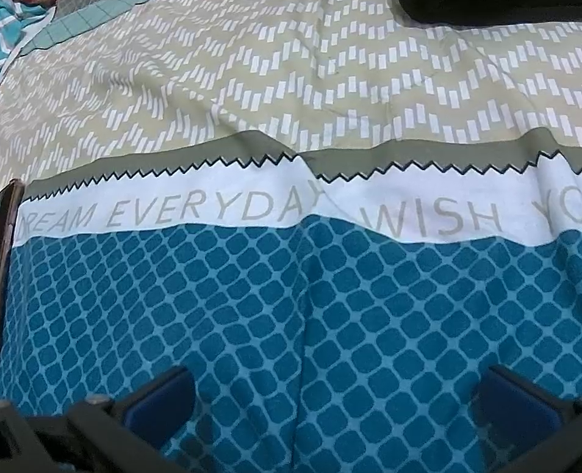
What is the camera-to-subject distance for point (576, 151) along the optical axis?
189 mm

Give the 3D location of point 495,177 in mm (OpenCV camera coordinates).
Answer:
(95, -29, 196)

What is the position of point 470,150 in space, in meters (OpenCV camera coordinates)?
(0.087, -0.043, 0.208)

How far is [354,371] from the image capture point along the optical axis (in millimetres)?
161

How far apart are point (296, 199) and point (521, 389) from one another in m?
0.137

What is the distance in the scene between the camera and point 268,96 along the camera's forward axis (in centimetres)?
26.4

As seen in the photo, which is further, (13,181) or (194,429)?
(13,181)

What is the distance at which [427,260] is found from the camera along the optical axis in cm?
18.3

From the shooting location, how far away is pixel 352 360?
6.45 inches

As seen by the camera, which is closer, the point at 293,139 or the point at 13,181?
the point at 293,139

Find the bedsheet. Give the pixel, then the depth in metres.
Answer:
[393,321], 0.168 metres

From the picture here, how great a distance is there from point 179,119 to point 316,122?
3.60 inches

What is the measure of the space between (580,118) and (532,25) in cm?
9.7

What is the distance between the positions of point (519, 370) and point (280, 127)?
174mm

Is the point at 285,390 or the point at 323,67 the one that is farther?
the point at 323,67

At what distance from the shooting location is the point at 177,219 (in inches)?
9.07

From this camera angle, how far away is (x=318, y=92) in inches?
10.18

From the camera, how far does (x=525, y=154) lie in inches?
7.69
